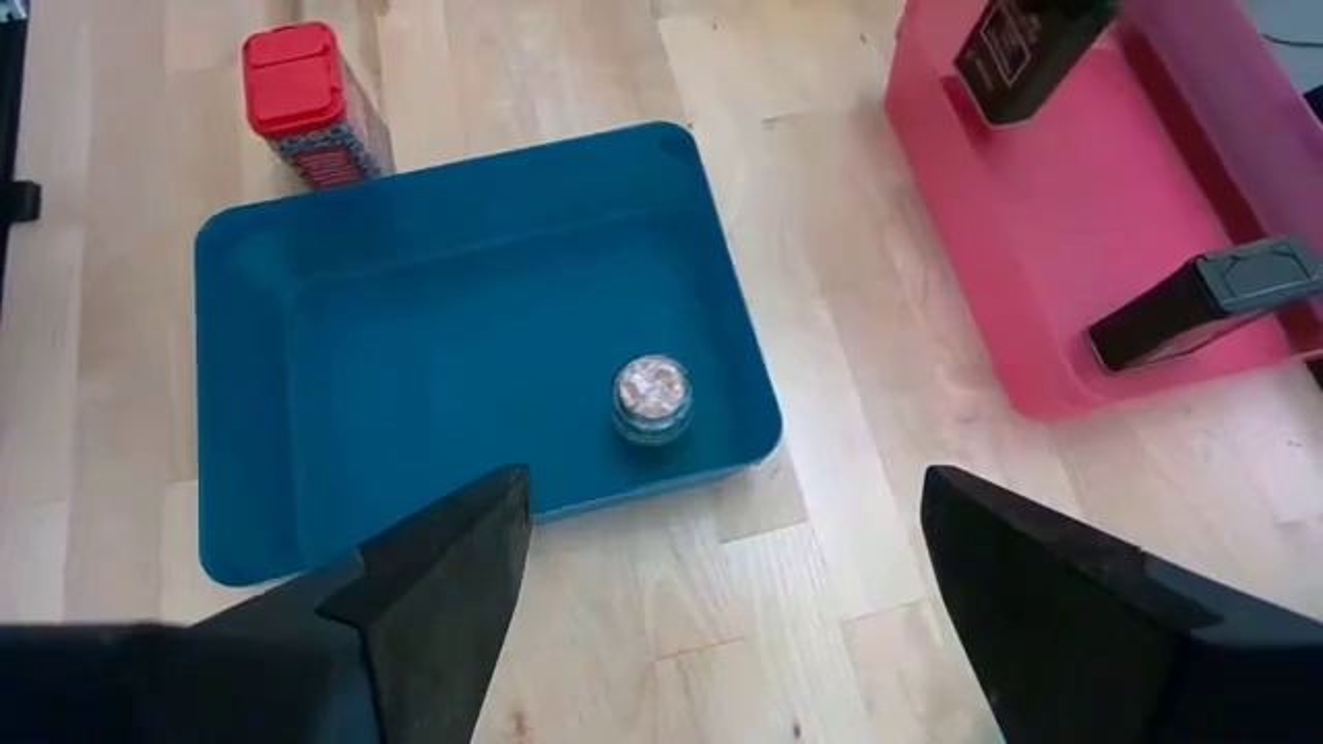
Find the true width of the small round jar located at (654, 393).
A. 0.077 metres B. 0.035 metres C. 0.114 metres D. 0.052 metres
B
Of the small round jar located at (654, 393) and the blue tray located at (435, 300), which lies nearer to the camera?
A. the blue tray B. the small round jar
B
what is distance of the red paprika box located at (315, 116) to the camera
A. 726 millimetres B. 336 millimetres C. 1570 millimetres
B
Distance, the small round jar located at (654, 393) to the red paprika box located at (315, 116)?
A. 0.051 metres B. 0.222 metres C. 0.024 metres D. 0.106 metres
B
